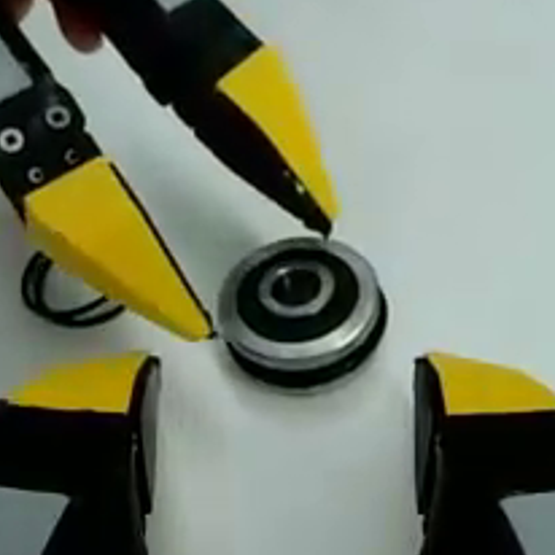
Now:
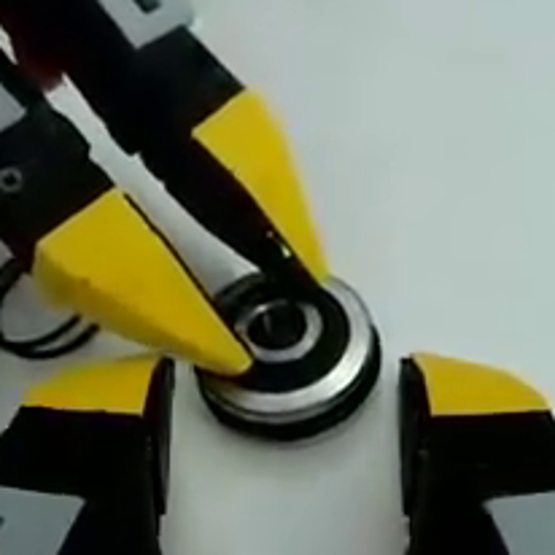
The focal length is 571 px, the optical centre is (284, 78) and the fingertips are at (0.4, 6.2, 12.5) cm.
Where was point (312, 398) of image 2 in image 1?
[323, 348]
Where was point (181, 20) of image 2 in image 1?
out of view
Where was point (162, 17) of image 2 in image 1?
out of view
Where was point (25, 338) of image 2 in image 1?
[67, 308]
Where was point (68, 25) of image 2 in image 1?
out of view
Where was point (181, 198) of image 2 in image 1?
[208, 142]
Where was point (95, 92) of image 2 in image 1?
[130, 50]
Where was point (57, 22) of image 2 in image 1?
out of view
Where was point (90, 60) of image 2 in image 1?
[125, 21]
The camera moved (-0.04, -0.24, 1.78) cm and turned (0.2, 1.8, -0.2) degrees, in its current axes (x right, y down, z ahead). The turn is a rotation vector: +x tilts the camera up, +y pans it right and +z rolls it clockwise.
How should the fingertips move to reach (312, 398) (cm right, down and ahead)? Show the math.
Same point in image 1: (323, 348)
Lens distortion: too large to triangulate
Depth by eye ≈ 10.4 cm
Right of the camera ≈ 0.6 cm
Down from the camera ≈ 6.6 cm
Offset = (right, down, depth) - fingertips = (0.6, 6.6, 10.4) - (0.4, 6.2, 12.5) = (0.2, 0.4, -2.1) cm
Between the fingers? yes
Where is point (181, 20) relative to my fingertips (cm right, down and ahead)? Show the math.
Same point in image 1: out of view, so can't triangulate
Depth by eye ≈ 13.6 cm
Right of the camera = (x - centre x) * depth / focal length = (181 - 284) * 13.6 / 571 = -2.5 cm
Down from the camera = (y - centre y) * depth / focal length = (20 - 78) * 13.6 / 571 = -1.4 cm
Offset = (right, down, depth) - fingertips = (-2.5, -1.4, 13.6) - (0.4, 6.2, 12.5) = (-2.9, -7.6, 1.1) cm
Between the fingers? no
